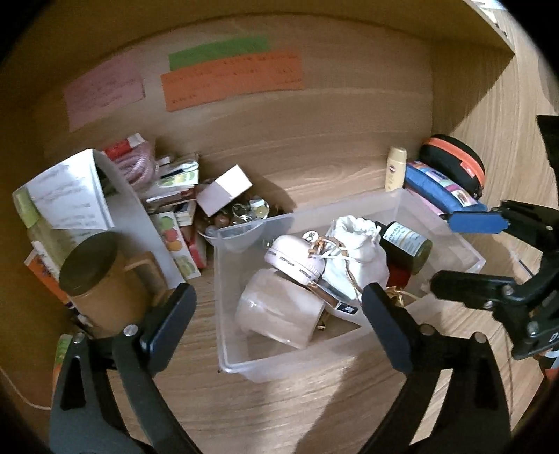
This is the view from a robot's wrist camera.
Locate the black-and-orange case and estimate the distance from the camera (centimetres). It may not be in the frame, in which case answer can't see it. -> <454, 162>, 28.1 centimeters
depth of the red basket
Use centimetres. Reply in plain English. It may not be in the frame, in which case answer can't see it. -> can't see it
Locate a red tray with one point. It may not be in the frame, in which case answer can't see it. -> can't see it
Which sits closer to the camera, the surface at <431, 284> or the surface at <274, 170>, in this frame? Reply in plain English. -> The surface at <431, 284>, by the look of it.
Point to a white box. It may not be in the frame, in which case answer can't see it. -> <224, 190>
